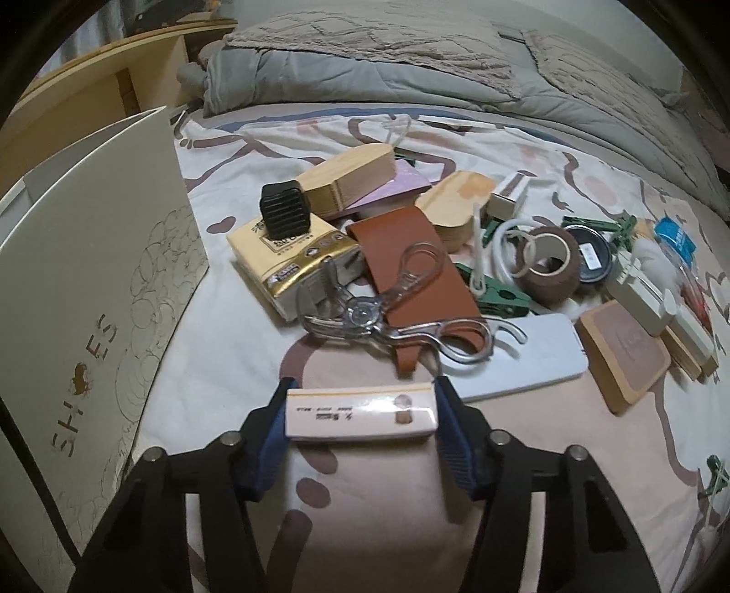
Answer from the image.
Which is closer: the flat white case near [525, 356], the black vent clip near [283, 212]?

the flat white case

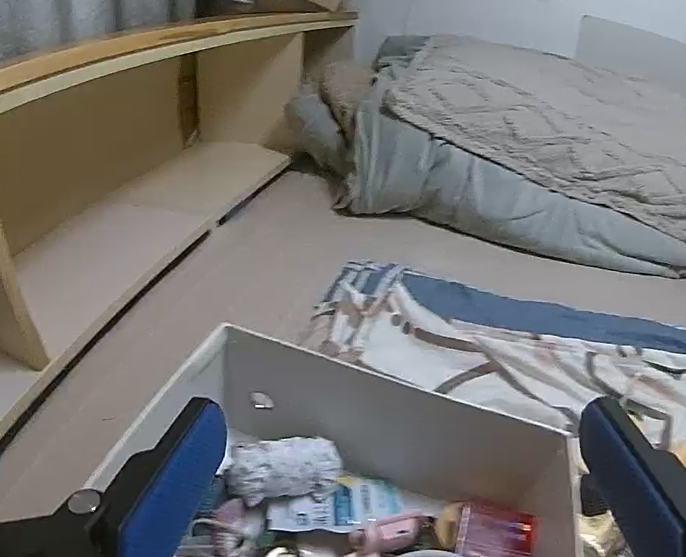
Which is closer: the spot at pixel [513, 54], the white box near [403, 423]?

the white box near [403, 423]

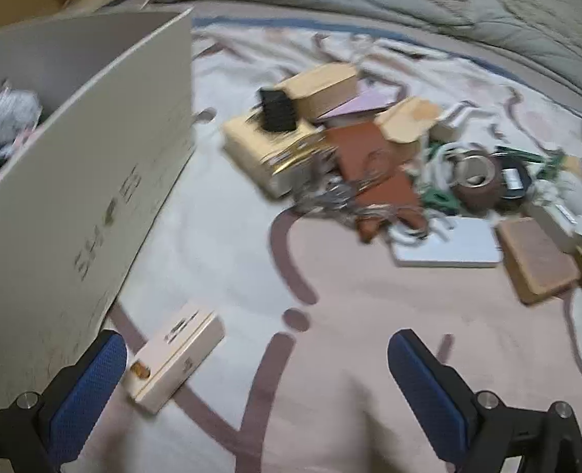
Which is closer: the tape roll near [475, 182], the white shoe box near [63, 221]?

the white shoe box

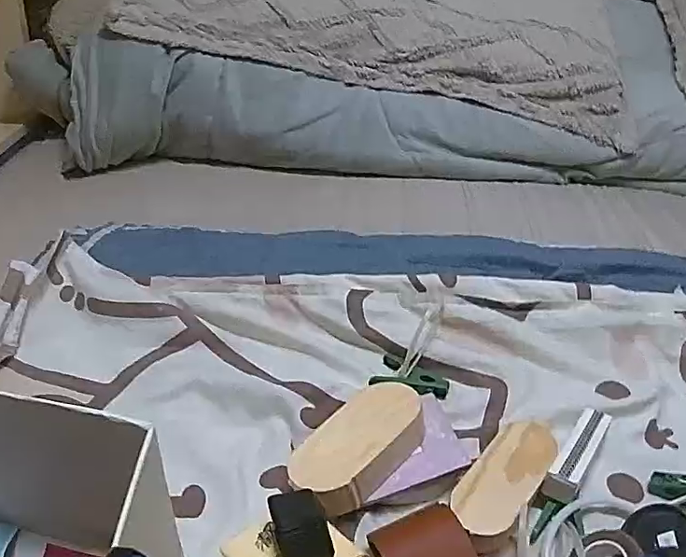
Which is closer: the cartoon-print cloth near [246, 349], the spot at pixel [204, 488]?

the spot at pixel [204, 488]

